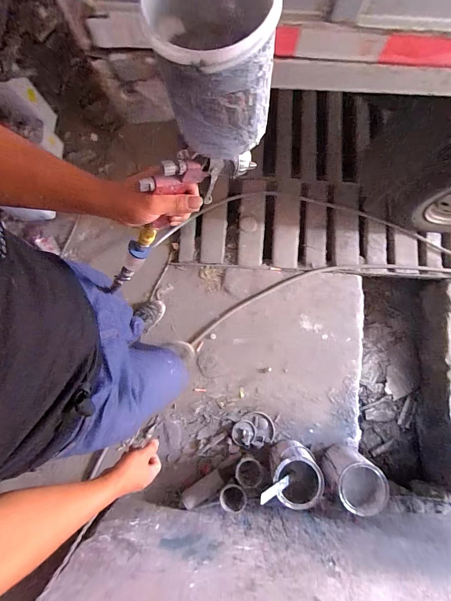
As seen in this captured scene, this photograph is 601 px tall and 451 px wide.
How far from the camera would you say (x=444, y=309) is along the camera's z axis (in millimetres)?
1366

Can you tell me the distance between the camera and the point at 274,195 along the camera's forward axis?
136.8 cm

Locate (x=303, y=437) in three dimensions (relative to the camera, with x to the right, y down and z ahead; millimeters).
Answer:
(325, 569, 1236)

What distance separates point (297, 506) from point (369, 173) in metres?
1.284

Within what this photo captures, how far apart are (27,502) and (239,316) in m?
0.987

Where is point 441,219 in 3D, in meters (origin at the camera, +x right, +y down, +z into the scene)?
(0.897, -0.336, 1.242)

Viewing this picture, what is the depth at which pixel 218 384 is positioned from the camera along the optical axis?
1266 mm

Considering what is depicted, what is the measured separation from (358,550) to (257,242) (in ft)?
3.864

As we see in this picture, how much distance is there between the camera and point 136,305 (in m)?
1.292

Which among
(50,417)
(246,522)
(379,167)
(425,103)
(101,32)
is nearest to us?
(50,417)

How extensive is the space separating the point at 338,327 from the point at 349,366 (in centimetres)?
16.6

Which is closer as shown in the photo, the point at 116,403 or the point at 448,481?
the point at 116,403

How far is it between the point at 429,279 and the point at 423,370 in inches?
17.25

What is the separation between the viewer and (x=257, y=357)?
4.123 feet

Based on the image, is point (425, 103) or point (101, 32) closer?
point (101, 32)

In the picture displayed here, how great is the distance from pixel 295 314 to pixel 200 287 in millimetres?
440

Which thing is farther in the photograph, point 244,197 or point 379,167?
point 244,197

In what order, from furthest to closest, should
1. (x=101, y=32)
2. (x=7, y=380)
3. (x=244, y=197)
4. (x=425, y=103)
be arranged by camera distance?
(x=244, y=197)
(x=425, y=103)
(x=101, y=32)
(x=7, y=380)

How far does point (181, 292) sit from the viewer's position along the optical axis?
1333 millimetres

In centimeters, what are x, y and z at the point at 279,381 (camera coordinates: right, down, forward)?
(22.5, 34.2, 125.6)

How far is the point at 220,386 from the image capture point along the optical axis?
126.3 centimetres

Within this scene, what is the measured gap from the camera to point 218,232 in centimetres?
136.4

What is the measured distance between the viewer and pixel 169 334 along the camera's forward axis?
4.271 feet
